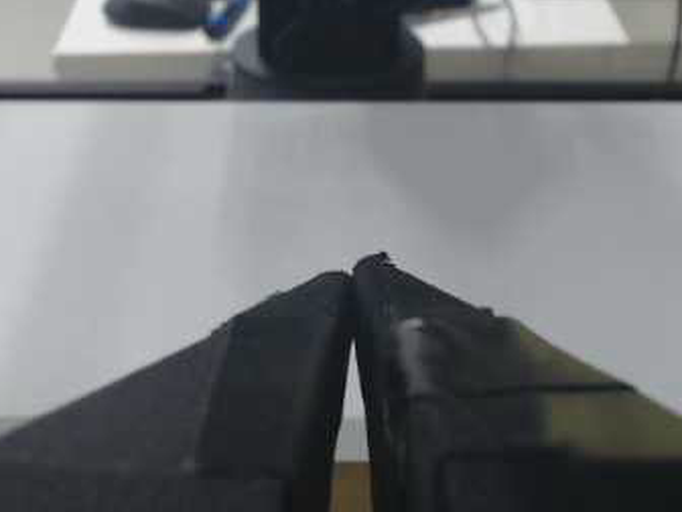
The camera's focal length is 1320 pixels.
What's the depth to the spot at <642, 51>?
[1] 195.0 cm [2] 107.4 cm [3] 353.9 cm
[2]
What's the depth to the spot at <447, 330>?
[1] 12.4 cm [2] 7.6 cm
[1]
What's the depth to the spot at <526, 389>?
[1] 7.2 cm [2] 10.8 cm [3] 16.3 cm
[2]
